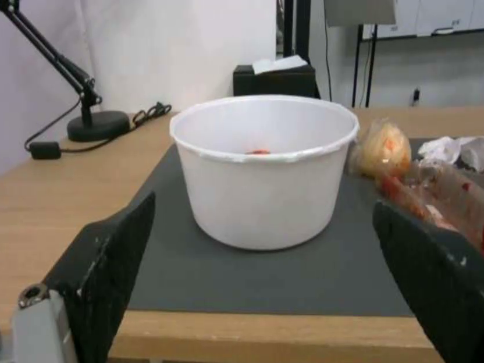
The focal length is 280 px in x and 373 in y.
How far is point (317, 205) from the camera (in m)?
0.299
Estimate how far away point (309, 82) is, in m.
0.676
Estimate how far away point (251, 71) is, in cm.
68.2
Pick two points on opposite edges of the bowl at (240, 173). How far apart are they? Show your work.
True size ≈ 17.1 cm
Edge pixels: (184, 175), (342, 170)
Apparent size = √((342 − 184)² + (175 − 170)²) = 158 px
